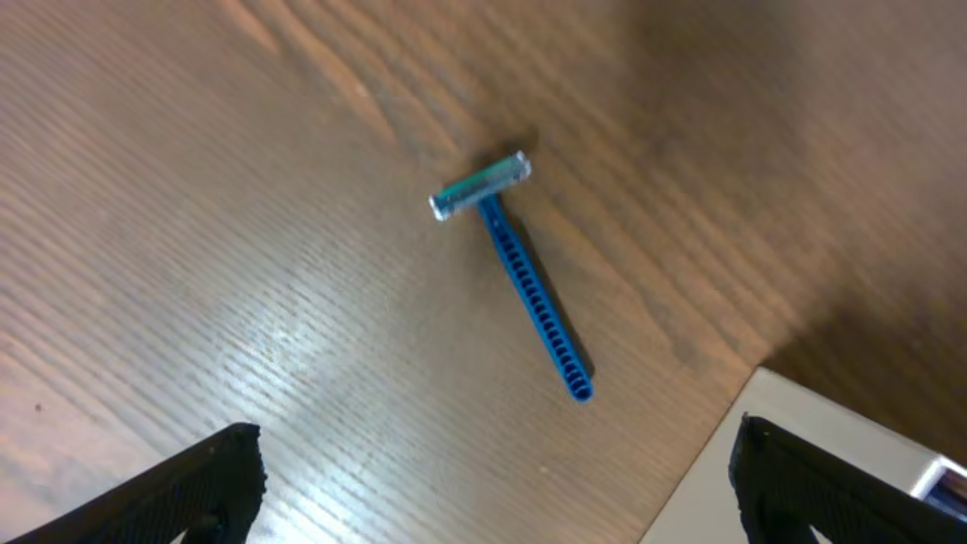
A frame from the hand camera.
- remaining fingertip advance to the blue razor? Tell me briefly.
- Something like 12.7cm.
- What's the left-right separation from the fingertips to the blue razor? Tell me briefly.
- From here, 1.5cm to the right.
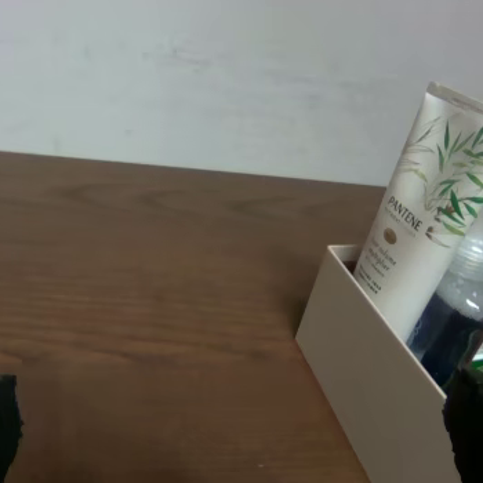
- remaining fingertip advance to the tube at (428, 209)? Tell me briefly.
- Something like 15.9cm.
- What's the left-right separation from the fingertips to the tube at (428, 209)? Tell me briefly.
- From here, 11.4cm to the right.
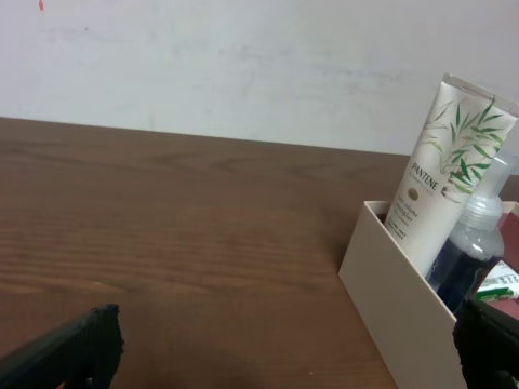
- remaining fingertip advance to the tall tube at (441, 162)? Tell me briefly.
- Something like 16.3cm.
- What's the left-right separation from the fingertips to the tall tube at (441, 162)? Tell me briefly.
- From here, 11.4cm to the right.
